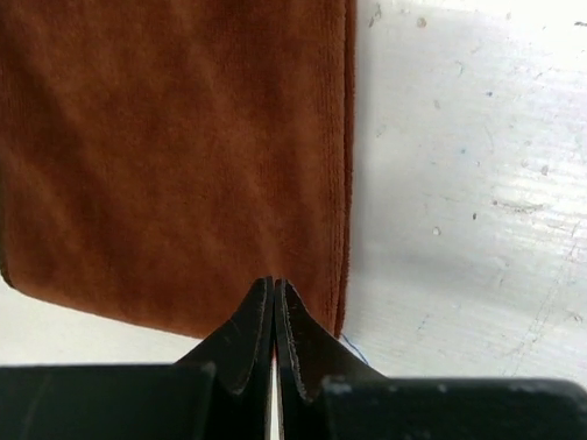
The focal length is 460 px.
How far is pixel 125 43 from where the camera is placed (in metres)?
0.167

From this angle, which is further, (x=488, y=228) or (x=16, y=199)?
(x=16, y=199)

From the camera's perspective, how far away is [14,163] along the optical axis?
0.189 metres

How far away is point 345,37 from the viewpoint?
148mm

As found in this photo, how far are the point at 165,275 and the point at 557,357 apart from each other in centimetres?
16.1

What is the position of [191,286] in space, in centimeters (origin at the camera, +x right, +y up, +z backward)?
(-4.4, -2.9, -19.6)

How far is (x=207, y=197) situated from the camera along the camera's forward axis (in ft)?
0.591

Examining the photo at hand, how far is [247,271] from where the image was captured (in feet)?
0.613

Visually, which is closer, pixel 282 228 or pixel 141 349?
pixel 282 228

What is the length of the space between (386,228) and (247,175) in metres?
0.057

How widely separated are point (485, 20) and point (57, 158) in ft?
0.549

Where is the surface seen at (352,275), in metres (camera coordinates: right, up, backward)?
(0.024, -0.023, -0.189)

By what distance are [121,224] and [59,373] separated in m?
0.170

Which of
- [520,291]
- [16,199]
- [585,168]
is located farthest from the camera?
[16,199]

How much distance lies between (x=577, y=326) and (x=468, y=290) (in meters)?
0.040

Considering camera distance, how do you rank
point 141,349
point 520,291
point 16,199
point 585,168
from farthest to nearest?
point 141,349 → point 16,199 → point 520,291 → point 585,168

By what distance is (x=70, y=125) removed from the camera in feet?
0.604

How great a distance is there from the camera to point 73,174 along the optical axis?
190 mm

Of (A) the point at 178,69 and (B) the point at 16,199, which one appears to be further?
(B) the point at 16,199

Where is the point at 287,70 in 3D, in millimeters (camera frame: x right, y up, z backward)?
(-2, 49, -153)

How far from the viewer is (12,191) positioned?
7.58 inches

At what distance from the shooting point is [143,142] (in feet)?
0.589
